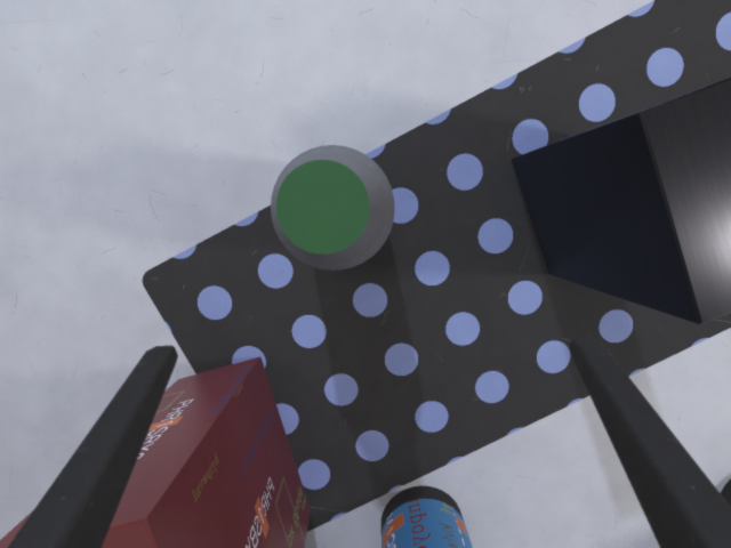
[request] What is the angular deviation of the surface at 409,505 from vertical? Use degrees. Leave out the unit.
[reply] 1
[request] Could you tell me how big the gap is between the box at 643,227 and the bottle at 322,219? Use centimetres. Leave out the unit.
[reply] 8.9
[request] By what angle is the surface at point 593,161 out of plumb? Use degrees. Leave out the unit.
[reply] 0
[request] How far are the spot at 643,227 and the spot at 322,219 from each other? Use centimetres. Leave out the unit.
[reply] 13.1
